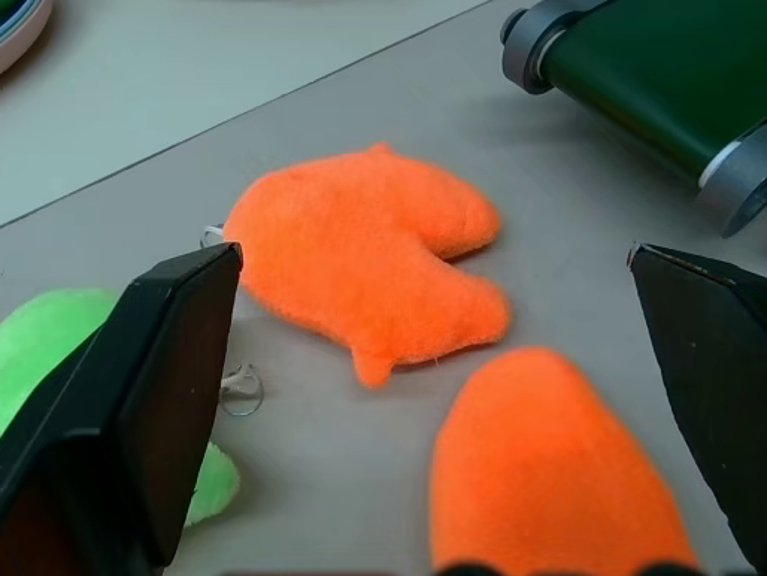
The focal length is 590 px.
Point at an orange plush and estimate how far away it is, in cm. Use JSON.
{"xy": [548, 464], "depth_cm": 16.2}
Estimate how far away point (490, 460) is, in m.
0.164
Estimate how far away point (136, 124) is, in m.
0.325
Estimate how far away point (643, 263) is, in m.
0.101
